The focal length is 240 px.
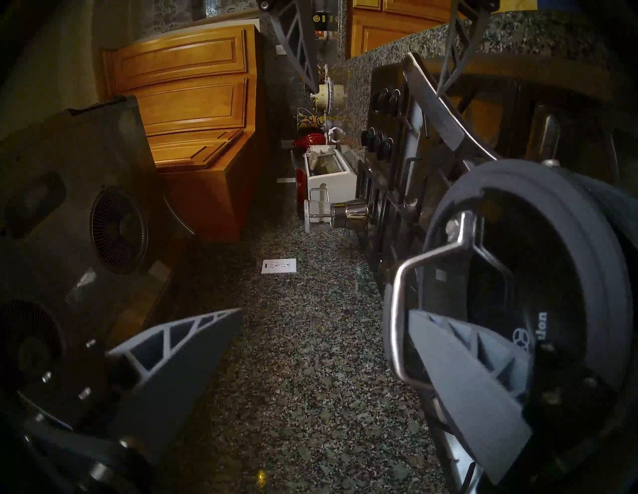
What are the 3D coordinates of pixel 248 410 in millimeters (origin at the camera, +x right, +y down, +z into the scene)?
(-134, 315, 435)

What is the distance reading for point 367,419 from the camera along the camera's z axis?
0.424 meters

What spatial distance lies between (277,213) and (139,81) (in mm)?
1334

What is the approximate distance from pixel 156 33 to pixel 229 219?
1.693 metres

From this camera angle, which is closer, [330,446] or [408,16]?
[330,446]

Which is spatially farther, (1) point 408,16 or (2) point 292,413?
(1) point 408,16

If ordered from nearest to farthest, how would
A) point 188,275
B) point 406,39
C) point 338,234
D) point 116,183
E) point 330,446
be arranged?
point 330,446
point 406,39
point 116,183
point 188,275
point 338,234

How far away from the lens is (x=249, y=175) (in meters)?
1.101

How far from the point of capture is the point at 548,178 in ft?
0.280

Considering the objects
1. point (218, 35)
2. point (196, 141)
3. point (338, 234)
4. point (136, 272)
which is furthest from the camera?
point (218, 35)

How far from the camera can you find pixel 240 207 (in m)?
0.937

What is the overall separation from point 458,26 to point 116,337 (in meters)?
0.709

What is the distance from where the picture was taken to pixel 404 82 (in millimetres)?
429

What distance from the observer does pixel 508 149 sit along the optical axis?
203mm

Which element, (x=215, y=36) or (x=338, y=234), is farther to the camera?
(x=215, y=36)

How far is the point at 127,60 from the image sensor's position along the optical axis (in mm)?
1192

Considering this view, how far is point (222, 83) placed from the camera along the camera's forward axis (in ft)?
4.421

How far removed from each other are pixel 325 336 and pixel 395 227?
303 mm

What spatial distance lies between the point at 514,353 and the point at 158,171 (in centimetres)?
93.0

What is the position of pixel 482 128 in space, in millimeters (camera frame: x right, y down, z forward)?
(185, -135, 244)

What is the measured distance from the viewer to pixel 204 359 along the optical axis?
8.3 cm

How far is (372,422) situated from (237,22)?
7.050 ft

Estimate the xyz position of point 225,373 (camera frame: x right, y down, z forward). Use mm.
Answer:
(-199, 272, 496)
